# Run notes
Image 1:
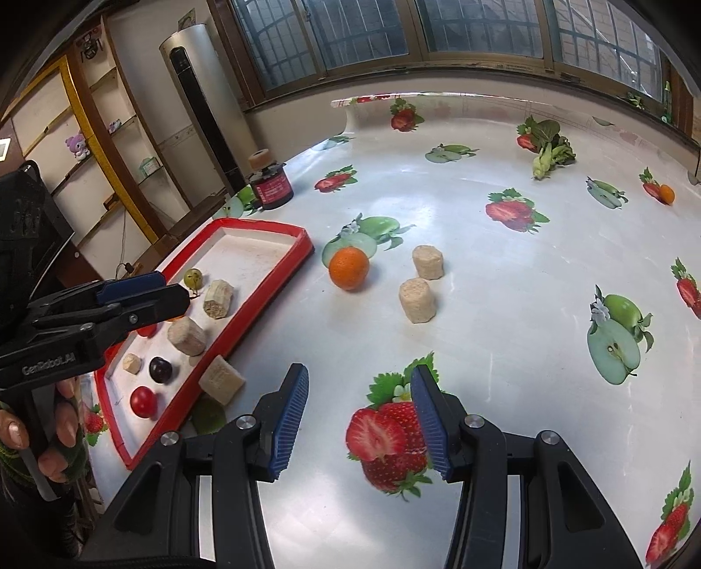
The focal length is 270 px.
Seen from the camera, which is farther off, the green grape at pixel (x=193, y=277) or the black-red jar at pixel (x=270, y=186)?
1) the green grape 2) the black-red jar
2

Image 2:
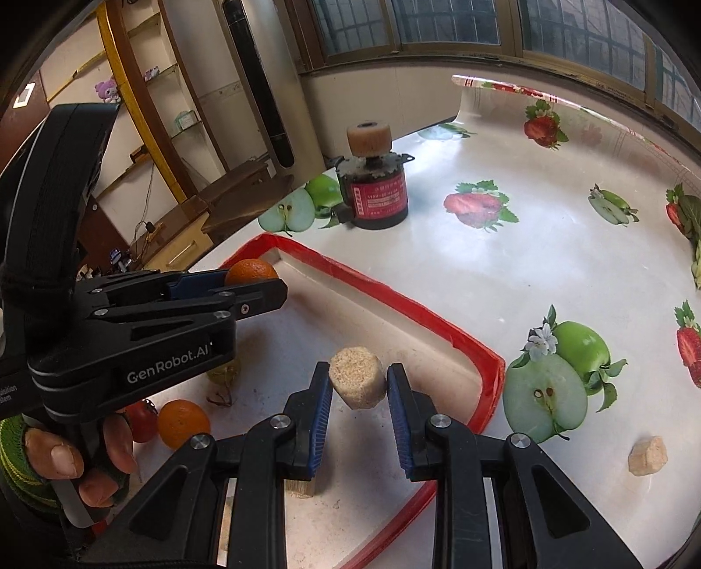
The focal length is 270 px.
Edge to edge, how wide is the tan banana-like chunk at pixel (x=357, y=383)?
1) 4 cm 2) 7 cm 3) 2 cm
3

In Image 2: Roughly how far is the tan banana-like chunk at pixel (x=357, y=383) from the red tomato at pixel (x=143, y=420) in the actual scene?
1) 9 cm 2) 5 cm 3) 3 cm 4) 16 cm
4

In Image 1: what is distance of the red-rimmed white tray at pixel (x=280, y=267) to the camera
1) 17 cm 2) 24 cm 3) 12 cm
2

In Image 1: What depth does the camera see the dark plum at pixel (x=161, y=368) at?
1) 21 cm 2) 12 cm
1

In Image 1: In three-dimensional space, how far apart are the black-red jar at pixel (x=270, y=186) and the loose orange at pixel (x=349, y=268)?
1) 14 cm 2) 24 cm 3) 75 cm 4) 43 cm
2

